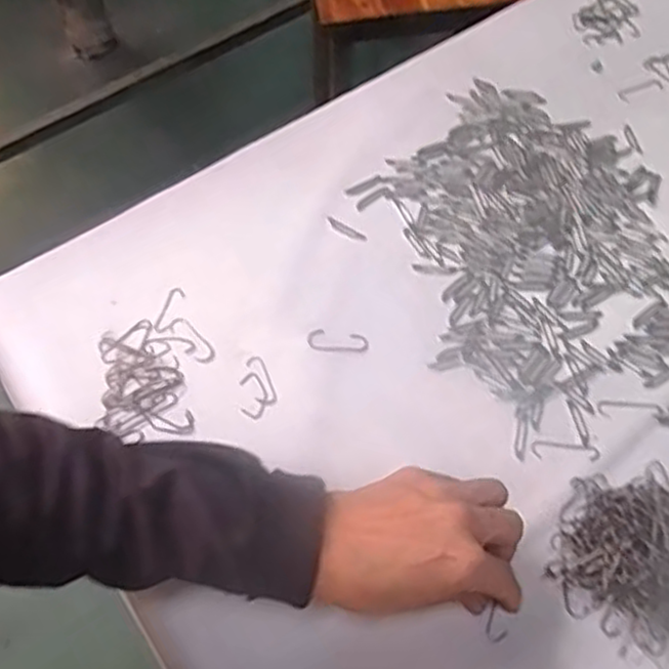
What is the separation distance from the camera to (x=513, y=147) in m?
0.616

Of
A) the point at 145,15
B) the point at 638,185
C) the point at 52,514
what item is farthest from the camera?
the point at 145,15

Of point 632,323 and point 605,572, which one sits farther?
point 632,323

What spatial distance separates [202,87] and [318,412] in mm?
1193

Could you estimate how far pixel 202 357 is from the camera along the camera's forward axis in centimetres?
52.1

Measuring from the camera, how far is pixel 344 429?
0.491 meters

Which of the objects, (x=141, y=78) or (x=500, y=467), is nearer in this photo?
(x=500, y=467)

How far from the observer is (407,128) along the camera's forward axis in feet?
2.077

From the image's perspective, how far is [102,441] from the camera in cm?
36.3

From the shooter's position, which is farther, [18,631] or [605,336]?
[18,631]

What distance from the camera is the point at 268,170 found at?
607 millimetres

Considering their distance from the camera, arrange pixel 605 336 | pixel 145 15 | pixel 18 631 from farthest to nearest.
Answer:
pixel 145 15, pixel 18 631, pixel 605 336

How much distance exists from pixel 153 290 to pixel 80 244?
83 mm

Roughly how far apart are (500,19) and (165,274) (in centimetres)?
40.7

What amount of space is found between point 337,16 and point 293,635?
827 millimetres

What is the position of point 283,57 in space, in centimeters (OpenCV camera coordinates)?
(-10.5, -56.5, 152.7)

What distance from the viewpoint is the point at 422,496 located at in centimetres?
38.1

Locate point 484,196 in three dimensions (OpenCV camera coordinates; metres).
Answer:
(0.119, -0.110, 0.593)

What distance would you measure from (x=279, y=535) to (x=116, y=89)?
124.5 cm

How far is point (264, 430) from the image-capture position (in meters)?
0.490

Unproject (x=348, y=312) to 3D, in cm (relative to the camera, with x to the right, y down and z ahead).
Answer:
(1.0, -1.5, 53.7)

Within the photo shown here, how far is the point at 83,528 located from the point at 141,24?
6.311 feet

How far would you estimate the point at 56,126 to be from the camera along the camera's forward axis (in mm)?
1335
